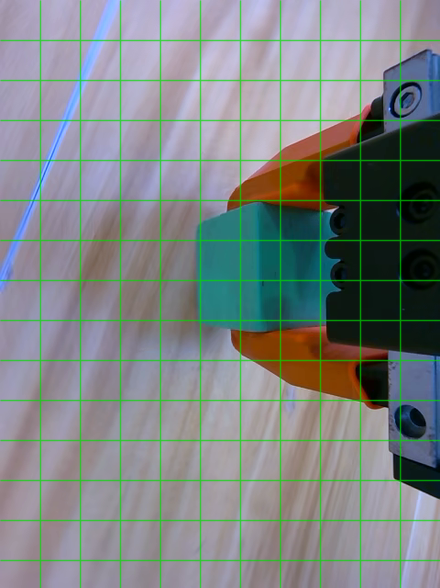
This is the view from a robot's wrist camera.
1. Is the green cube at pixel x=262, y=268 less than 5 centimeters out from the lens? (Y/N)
N
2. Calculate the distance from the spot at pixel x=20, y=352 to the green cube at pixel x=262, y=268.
8.5 centimeters
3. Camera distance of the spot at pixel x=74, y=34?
12.6 centimeters
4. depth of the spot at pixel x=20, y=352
12.0 centimeters
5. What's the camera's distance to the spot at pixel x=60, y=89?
12.4 centimeters
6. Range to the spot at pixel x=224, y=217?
12.5 centimeters
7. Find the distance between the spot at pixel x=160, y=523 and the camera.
14.8 centimeters
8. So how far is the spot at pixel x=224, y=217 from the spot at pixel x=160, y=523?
12.6 centimeters
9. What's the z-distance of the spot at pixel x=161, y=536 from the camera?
14.9 centimeters
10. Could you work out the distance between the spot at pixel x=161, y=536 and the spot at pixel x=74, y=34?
19.5 centimeters
